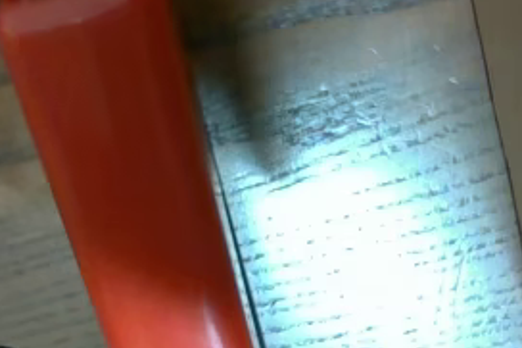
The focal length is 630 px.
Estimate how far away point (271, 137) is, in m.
0.114
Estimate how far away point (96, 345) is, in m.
0.136
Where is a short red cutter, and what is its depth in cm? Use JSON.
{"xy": [133, 198], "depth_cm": 8.2}
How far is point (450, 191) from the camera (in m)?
0.118
